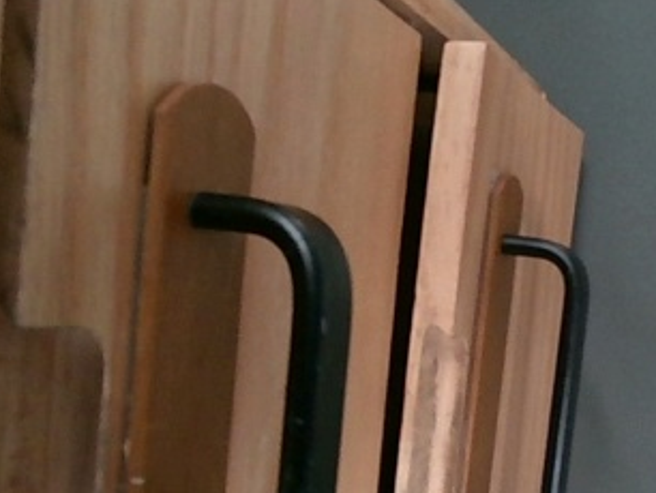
Is the spot at pixel (262, 129) more remote from the camera than the spot at pixel (136, 172)?
Yes
I want the one farther from the camera, the spot at pixel (31, 352) or the spot at pixel (416, 18).
The spot at pixel (416, 18)
Find the depth of the spot at pixel (627, 290). Report lengths in mm.
390 mm
